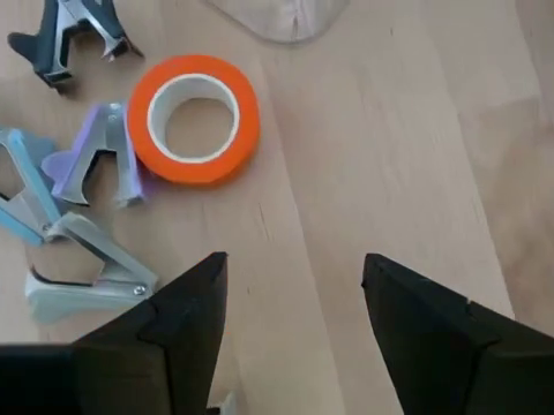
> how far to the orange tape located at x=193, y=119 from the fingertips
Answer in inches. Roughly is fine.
5 inches
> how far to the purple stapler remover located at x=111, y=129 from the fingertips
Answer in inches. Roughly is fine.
5 inches
